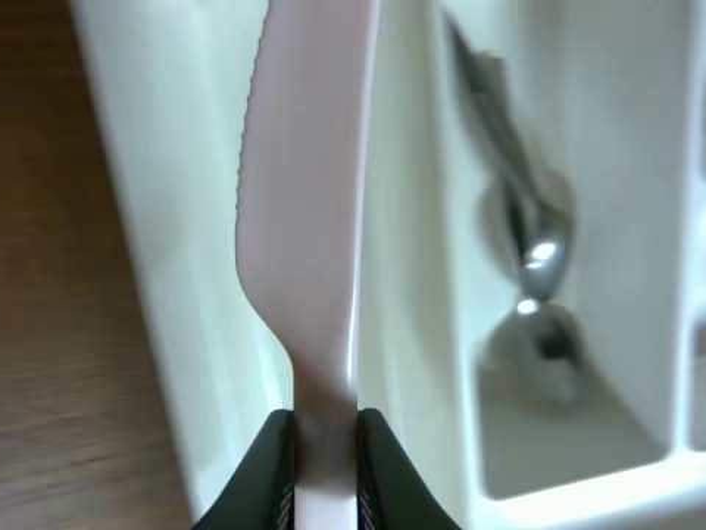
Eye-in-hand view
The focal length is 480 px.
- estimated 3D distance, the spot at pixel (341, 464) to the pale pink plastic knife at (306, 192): 4.8 centimeters
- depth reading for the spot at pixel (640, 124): 16.8 centimeters
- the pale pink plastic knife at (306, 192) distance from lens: 7.9 centimeters
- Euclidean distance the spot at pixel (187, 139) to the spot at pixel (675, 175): 16.9 centimeters
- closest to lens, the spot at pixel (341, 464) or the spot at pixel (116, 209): The spot at pixel (341, 464)
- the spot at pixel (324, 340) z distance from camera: 8.2 centimeters
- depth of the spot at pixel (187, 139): 17.2 centimeters
